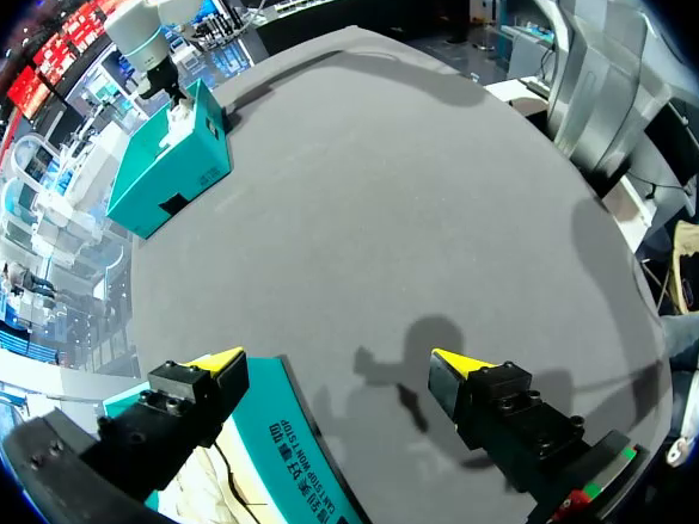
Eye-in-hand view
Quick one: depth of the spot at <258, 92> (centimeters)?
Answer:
It's 60.2 centimeters away.
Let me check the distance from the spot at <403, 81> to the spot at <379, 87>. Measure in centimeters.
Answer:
That's roughly 6.2 centimeters.
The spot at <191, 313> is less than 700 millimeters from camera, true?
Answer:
Yes.
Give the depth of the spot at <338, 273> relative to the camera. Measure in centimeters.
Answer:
Roughly 34.5 centimeters.
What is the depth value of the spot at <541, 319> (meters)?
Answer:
Roughly 0.260 meters from the viewpoint.
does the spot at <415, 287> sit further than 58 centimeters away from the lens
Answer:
No.
